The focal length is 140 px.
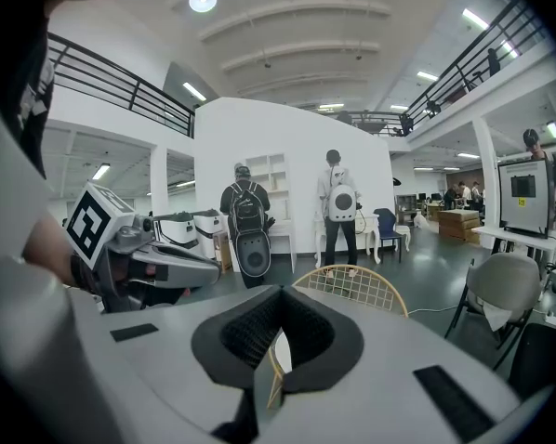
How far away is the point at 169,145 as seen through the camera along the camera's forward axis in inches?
85.89

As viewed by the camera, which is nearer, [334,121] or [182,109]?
[334,121]

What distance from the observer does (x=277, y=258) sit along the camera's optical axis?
263.6 centimetres

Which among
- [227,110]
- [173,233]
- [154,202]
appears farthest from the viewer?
[227,110]

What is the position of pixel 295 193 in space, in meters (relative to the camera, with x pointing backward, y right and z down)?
(-2.395, 0.298, -0.494)

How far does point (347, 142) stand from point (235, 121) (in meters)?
2.240

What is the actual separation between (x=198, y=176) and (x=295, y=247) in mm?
2608

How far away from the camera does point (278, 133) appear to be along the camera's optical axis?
2.332 meters

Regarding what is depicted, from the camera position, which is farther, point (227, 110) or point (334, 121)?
point (227, 110)

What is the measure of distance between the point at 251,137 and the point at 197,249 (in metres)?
2.255

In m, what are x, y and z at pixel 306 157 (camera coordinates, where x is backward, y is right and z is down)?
(-2.278, 0.489, -1.124)

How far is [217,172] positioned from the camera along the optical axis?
2708 mm

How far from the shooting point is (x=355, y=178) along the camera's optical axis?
214.9cm

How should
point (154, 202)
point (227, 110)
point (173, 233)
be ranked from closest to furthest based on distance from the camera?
point (173, 233) < point (154, 202) < point (227, 110)

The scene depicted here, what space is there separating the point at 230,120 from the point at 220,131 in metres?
0.310

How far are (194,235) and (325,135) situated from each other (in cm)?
276.8

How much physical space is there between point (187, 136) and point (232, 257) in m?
3.184

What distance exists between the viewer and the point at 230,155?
2.595m

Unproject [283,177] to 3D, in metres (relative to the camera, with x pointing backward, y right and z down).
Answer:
(-2.405, 0.088, -0.779)

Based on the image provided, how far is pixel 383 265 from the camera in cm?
175.4

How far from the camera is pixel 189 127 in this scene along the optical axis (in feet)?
9.238

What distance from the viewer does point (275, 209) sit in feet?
8.163

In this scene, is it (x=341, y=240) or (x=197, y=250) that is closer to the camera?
(x=197, y=250)
